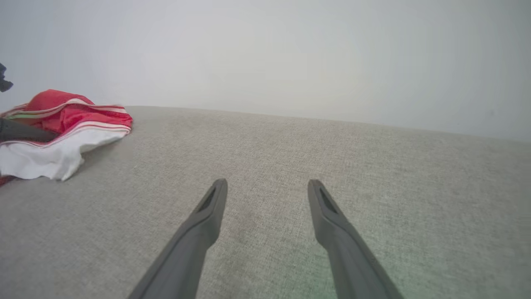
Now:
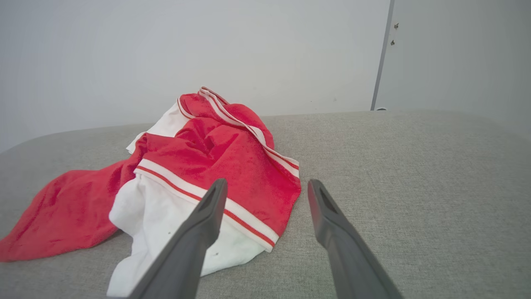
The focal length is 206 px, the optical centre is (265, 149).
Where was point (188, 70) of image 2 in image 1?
[275, 46]
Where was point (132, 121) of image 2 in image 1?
[202, 100]
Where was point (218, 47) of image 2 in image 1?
[325, 15]
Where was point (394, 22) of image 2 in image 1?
out of view
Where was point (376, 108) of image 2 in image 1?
out of view
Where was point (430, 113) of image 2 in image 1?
out of view
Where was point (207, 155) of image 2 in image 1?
hidden
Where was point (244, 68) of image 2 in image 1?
[355, 48]
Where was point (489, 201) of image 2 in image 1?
out of view
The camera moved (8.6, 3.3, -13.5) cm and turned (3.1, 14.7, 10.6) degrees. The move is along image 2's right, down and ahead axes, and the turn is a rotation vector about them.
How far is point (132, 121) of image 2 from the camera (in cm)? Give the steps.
In image 1: (202, 100)
Lens distortion: small
Corrected for the turn = (202, 100) rotated by (-3.1, -14.7, -10.6) degrees = (131, 125)
Disparity in y = 125 - 121 = 4 px, too small to triangulate
Depth by eye: about 67.7 cm
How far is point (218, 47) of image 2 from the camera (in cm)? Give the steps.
In image 1: (325, 15)
Lens distortion: small
Corrected for the turn = (325, 15) rotated by (-3.1, -14.7, -10.6) degrees = (247, 30)
Disparity in x = 247 - 218 = 29 px
Pixels from centre = 247 - 265 = -18 px
Depth = (focal length * move right - pixels from centre * move ahead) / disparity = (206 * 8.6 - (-18) * (-13.5)) / 29 = (1771.6 - 243) / 29 = 1528.6 / 29 = 52.7 cm
